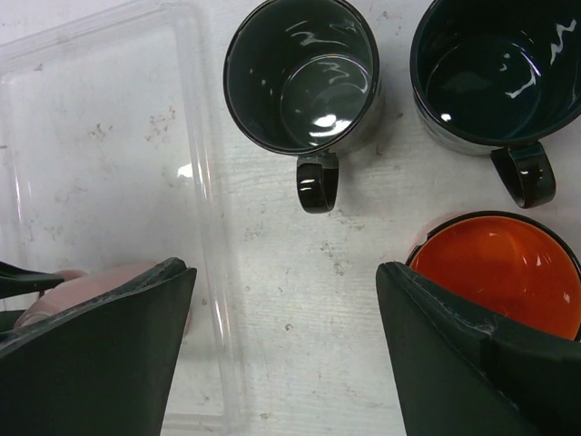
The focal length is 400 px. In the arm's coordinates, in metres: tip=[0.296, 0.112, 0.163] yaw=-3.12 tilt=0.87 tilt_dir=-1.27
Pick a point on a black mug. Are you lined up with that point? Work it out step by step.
Black mug: at (513, 56)
Where the gripper would land if lowered straight down: (351, 230)
Gap right in the picture ≈ 0.107 m
Gap up in the picture ≈ 0.117 m
Picture right, in the arm's axes = (cos(yaw), sin(yaw)) = (cos(-3.12), sin(-3.12)) = (-1.000, -0.022)
Picture up, in the arm's axes = (-sin(yaw), cos(yaw)) = (0.022, -1.000)
Move = gap right · picture right + gap up · picture up = 0.107 · (-1.000, -0.022) + 0.117 · (0.022, -1.000) = (-0.104, -0.119) m
Goal = tip + move = (0.296, 0.112) + (-0.104, -0.119) = (0.192, -0.007) m
Distance to move = √((-0.104)² + (-0.119)²) = 0.158 m
Lined up (within 0.02 m)? 0.158 ≥ 0.02, so no
